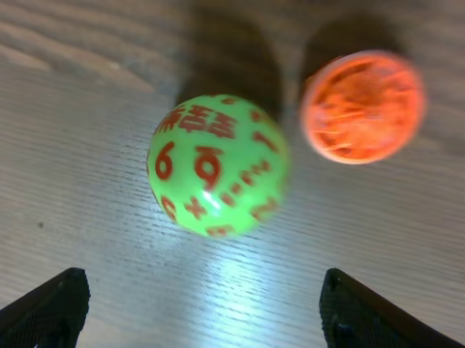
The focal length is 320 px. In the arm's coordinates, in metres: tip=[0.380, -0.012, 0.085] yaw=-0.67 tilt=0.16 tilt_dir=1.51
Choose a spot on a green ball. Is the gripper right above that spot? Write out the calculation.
Green ball: pixel (219, 150)
Going straight down, the gripper lands at: (204, 227)
Offset right in the image: about 0.005 m
Offset up in the image: about 0.033 m
Image right, in the arm's axes = (cos(yaw), sin(yaw)) = (cos(-0.67), sin(-0.67)) = (0.784, -0.621)
Image up, in the arm's axes = (-sin(yaw), cos(yaw)) = (0.621, 0.784)
Move = offset right * image right + offset up * image up = 0.005 * (0.784, -0.621) + 0.033 * (0.621, 0.784) = (0.024, 0.023) m
New position = tip + move = (0.380, -0.012) + (0.024, 0.023) = (0.404, 0.011) m
Distance to move = sqrt(0.024^2 + 0.023^2) = 0.033 m
Lined up (within 0.02 m)? 0.033 >= 0.02, so no
